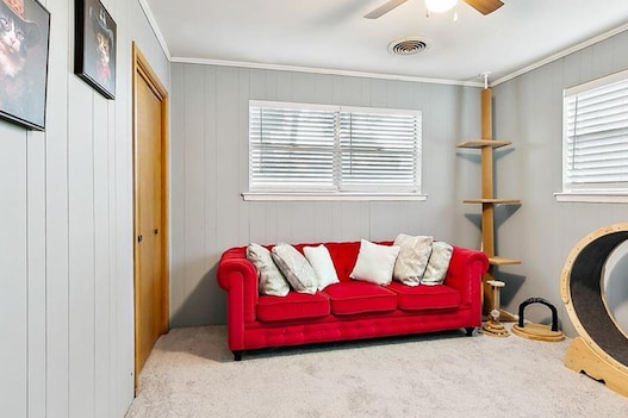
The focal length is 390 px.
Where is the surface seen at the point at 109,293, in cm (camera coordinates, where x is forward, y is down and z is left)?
(193, 41, 100)

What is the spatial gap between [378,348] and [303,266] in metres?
0.89

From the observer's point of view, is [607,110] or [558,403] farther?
[607,110]

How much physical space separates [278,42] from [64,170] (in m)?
2.29

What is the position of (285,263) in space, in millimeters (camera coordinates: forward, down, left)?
(3100, 431, 225)

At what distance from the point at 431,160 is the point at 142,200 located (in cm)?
295

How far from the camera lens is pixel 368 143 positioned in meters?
4.11

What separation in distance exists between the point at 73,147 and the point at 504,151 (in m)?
3.96

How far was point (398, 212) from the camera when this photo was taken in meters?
4.17

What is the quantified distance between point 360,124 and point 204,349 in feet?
8.52

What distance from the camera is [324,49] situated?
3397mm

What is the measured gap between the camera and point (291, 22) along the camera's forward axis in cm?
287

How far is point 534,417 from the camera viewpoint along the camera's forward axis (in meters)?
2.14

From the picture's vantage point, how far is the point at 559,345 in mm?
3203

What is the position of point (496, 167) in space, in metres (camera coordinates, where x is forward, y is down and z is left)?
(4.27, -0.45, -1.98)

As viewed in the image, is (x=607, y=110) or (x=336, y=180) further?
(x=336, y=180)

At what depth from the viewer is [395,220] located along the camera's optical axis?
13.6ft

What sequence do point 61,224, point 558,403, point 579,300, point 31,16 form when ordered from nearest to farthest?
point 31,16, point 61,224, point 558,403, point 579,300

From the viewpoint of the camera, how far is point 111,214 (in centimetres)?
195

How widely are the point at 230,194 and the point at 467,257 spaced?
7.30 ft

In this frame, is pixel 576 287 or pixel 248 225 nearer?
pixel 576 287

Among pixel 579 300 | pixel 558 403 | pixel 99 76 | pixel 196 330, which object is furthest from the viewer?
pixel 196 330

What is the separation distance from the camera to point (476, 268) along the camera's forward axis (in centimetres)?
337
